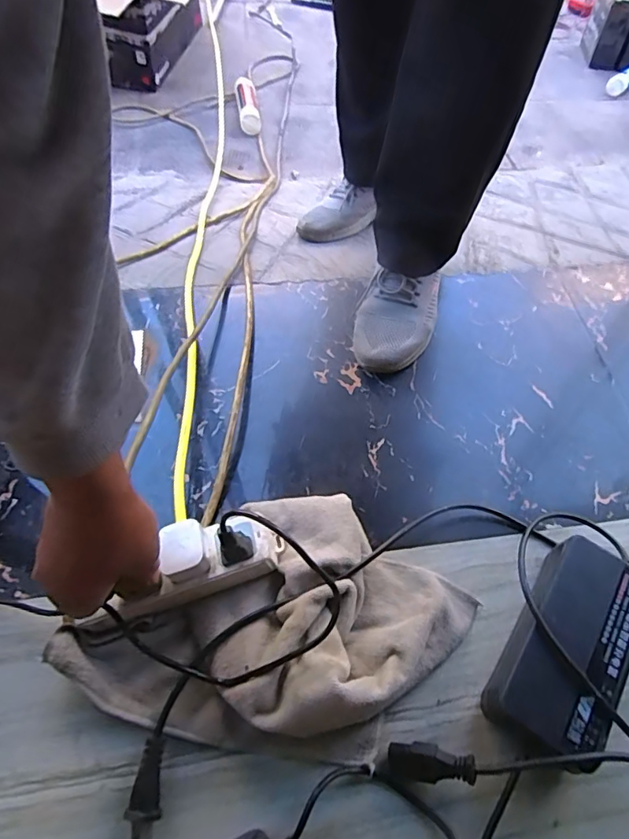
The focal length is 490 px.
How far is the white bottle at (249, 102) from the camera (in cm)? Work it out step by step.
Edge pixels: (243, 76), (252, 136)
True size ≈ 14.8 cm
Size in the image = √((252 − 243)² + (136 − 76)²) = 61 px
Depth = focal length × true size ÷ size in the image = 490 × 14.8 ÷ 61 = 118.9 cm
